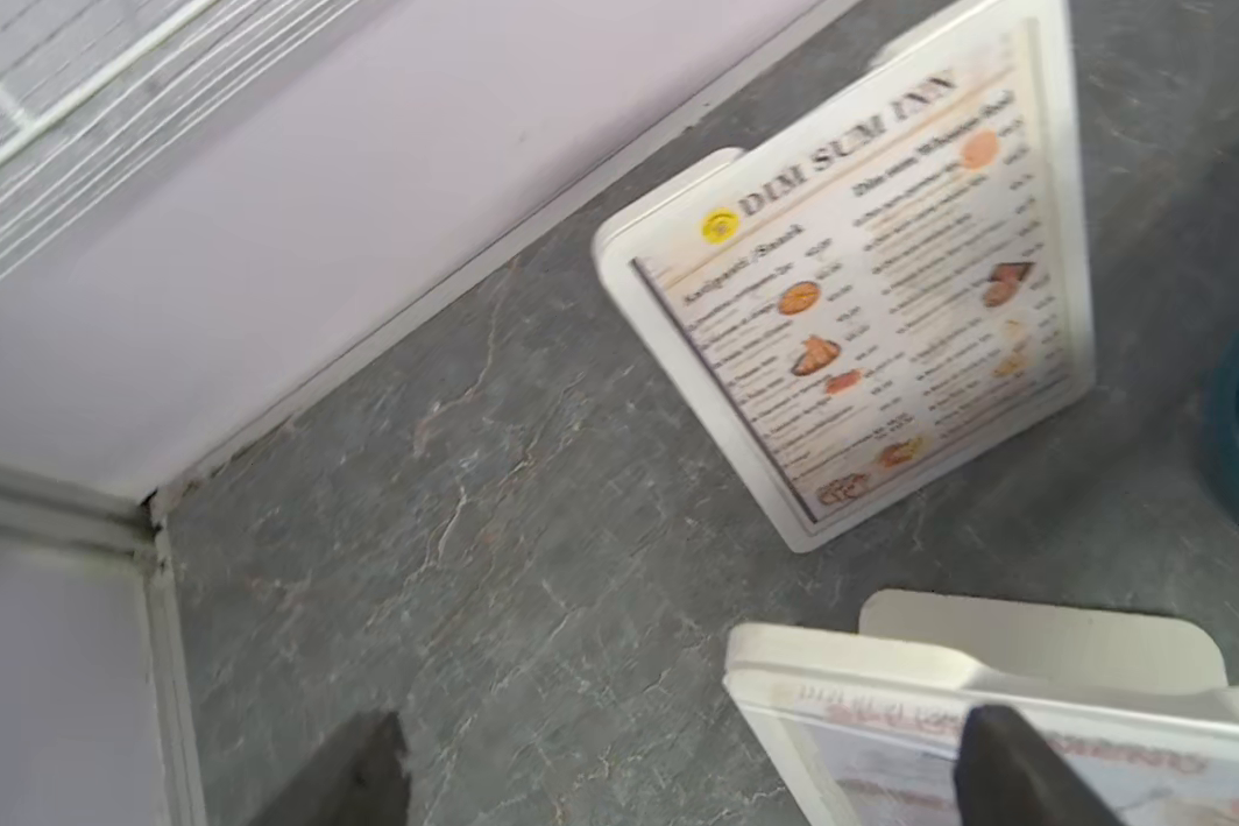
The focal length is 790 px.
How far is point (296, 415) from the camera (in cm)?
55.6
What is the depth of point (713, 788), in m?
0.377
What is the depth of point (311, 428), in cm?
54.7
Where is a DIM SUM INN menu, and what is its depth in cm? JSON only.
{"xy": [844, 280], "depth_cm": 29.6}
